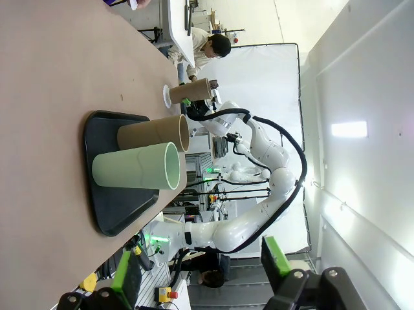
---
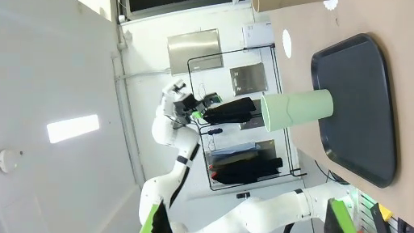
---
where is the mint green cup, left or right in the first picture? Left
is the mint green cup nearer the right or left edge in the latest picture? Right
